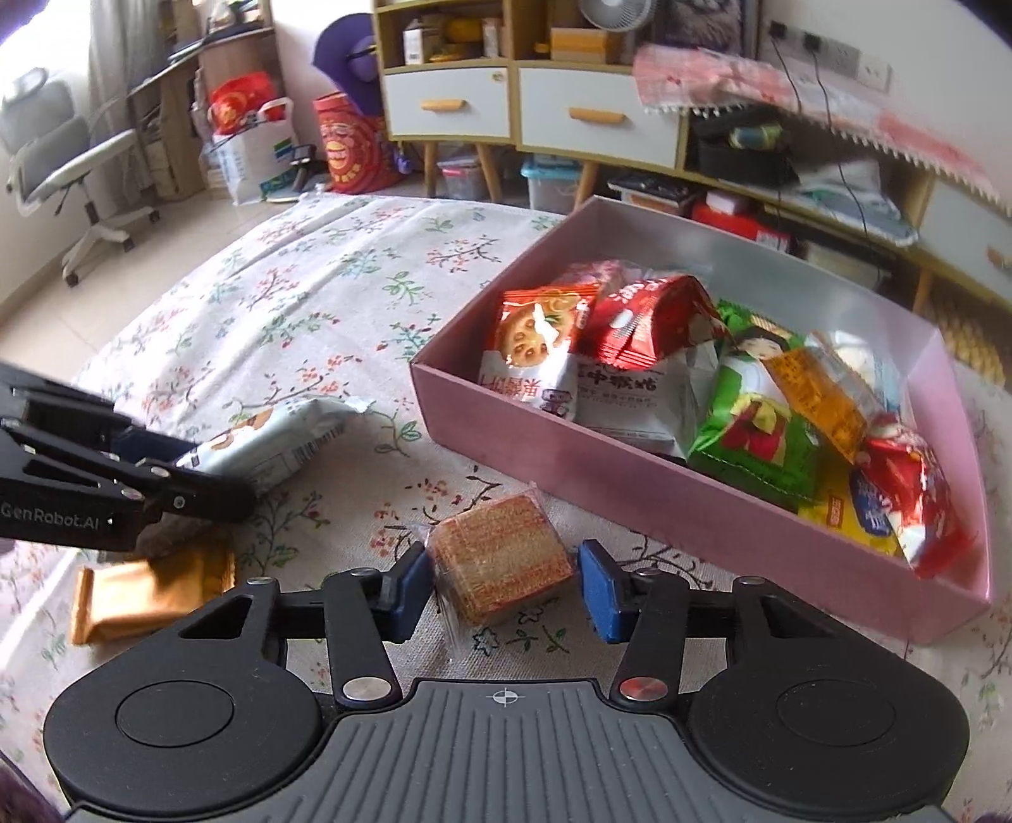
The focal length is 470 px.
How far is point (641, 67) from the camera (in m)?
0.706
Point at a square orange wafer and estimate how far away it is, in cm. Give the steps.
Position in the image: (500, 558)
Endpoints: (466, 511), (515, 609)
Apparent size = sqrt((515 - 466)**2 + (609 - 511)**2) = 110 px
Physical size ~ 3.2 cm
Depth = focal length * physical size / apparent size = 470 * 3.2 / 110 = 13.7 cm
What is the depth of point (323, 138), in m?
1.202
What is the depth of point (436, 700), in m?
0.055
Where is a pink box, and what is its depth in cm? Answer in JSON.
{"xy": [570, 475], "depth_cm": 17.3}
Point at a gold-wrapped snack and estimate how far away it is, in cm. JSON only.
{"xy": [152, 589], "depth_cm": 14.8}
